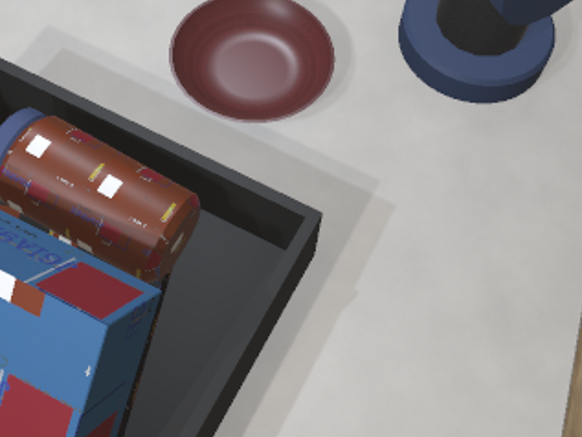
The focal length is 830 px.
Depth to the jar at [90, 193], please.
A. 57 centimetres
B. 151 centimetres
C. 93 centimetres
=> A. 57 centimetres
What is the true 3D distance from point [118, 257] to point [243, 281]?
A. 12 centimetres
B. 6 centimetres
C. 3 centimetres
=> A. 12 centimetres
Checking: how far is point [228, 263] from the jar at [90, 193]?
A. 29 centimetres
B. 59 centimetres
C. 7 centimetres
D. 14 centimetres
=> D. 14 centimetres
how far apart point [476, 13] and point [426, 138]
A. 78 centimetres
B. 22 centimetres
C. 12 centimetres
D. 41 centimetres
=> C. 12 centimetres
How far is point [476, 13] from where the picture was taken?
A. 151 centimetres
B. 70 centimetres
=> B. 70 centimetres
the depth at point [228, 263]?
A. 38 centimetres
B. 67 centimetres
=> B. 67 centimetres
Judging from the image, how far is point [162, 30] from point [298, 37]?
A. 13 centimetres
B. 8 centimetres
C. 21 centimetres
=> A. 13 centimetres
